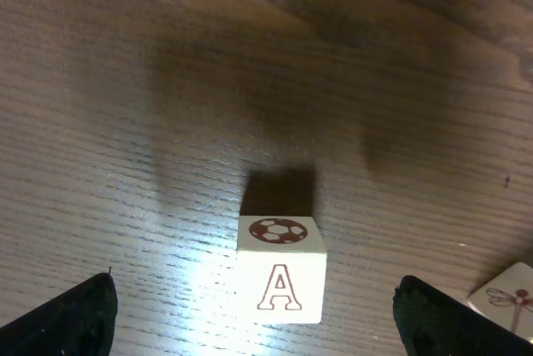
jaw tip to the block at pixel x=280, y=252 distance:
1.6 cm
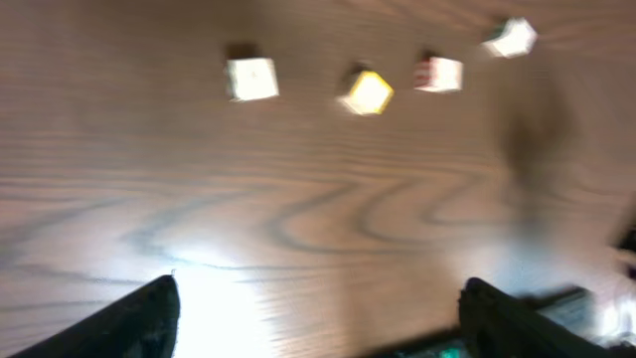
jaw tip to the block at pixel x=250, y=71 distance:
21.0 cm
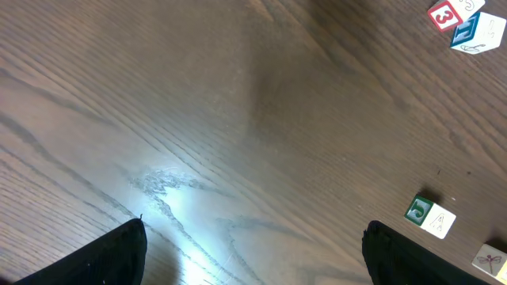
jaw tip to the end whitish-topped wooden letter cube at pixel x=451, y=12 distance:
31.1 cm
